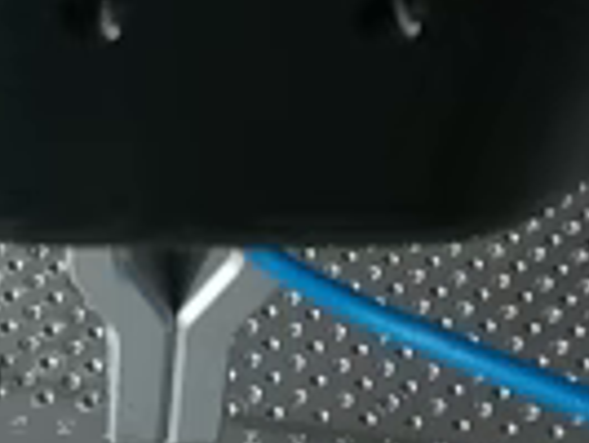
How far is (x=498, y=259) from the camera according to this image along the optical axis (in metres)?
0.681

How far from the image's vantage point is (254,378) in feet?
1.973

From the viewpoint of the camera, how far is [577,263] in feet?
2.256

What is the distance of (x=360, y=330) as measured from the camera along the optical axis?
63.3cm

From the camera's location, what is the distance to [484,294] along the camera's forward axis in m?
0.663
